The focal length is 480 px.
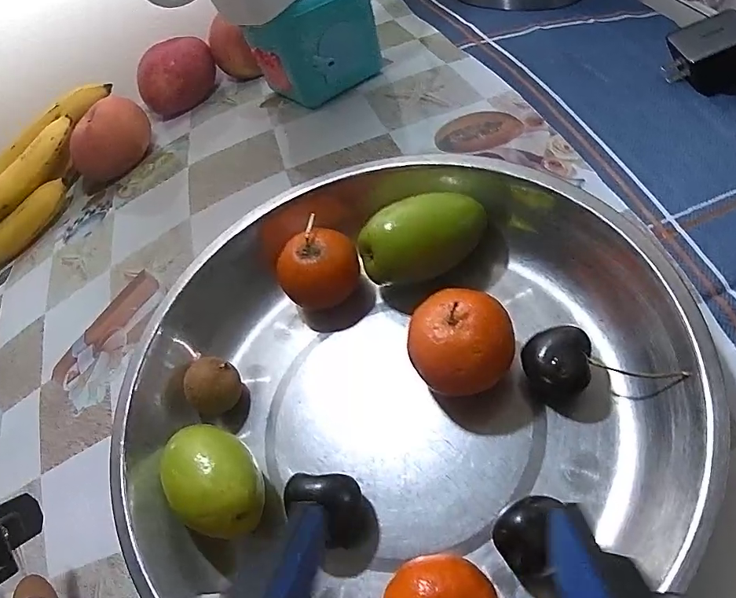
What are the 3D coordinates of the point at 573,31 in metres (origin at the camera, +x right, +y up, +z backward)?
(0.157, 0.232, -0.333)

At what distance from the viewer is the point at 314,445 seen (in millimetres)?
189

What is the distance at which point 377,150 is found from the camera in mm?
282

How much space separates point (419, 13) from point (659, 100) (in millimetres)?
239

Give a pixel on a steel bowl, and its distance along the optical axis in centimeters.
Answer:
(710, 399), 12.4 centimeters

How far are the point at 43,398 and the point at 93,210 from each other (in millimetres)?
162

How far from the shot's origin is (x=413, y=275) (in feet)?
0.662

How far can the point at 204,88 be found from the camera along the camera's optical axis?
1.279 feet

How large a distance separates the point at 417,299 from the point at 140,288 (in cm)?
17.2

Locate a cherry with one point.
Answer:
[331, 505]

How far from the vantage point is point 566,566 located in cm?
8.4

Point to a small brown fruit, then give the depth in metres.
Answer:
[212, 386], 0.195 metres

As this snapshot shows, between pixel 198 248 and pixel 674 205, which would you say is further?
pixel 198 248

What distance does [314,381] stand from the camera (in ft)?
0.673

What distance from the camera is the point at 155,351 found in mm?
202

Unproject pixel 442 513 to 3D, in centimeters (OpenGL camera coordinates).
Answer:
(2.6, -7.7, -16.0)

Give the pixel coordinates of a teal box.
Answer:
(323, 45)

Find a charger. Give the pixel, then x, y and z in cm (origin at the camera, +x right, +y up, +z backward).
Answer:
[719, 49], at (22.1, 18.5, -23.0)

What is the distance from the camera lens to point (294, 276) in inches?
8.12

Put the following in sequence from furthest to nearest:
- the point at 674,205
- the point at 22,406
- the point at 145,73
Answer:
the point at 145,73, the point at 22,406, the point at 674,205

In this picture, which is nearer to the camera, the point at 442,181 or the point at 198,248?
the point at 442,181

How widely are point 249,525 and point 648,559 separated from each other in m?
0.139
